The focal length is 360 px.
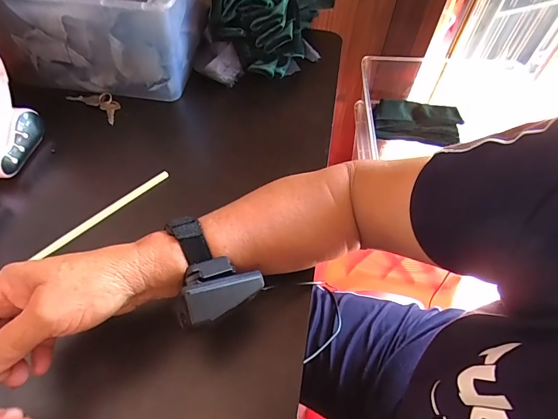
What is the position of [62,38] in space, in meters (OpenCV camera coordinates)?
(-0.264, -0.208, 0.434)

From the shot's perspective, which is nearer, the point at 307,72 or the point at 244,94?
the point at 244,94

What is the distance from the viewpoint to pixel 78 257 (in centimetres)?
25.1

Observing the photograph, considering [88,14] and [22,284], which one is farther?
[88,14]

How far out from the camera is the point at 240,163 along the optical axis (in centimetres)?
48.8

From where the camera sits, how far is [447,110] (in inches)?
27.89

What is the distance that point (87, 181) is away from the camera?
51.7 cm

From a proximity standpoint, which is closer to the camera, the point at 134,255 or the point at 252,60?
the point at 134,255

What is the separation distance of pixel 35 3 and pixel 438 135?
0.68m

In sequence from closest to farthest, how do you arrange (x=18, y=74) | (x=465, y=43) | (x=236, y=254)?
(x=236, y=254)
(x=18, y=74)
(x=465, y=43)

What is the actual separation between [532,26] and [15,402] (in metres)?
1.02

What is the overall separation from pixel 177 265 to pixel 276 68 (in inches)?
15.05

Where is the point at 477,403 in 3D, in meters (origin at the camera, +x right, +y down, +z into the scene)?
(0.114, 0.111, 0.205)

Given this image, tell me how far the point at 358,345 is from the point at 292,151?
276 mm

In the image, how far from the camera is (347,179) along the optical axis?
1.080ft

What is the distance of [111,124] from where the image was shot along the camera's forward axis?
1.577 feet

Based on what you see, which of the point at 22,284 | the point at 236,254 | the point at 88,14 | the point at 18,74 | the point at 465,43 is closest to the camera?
the point at 22,284

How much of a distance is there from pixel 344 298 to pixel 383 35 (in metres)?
0.75

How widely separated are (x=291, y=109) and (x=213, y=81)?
12.0 cm

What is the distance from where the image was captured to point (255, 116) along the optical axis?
496mm

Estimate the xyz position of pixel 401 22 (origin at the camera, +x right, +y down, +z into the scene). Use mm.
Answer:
(312, -478, 911)

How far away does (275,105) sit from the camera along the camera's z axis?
1.666ft

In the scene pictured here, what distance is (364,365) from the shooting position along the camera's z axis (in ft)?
1.53
